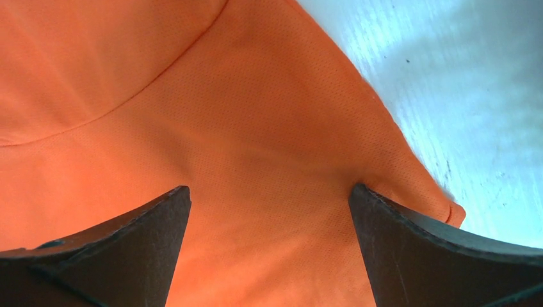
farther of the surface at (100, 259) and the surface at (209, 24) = the surface at (209, 24)
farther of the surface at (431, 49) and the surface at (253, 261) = the surface at (253, 261)
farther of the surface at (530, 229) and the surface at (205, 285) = the surface at (205, 285)
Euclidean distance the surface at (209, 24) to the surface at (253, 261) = 5.5 inches
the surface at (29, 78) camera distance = 5.9 inches
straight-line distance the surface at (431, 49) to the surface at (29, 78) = 7.9 inches
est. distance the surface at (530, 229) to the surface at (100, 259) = 7.8 inches
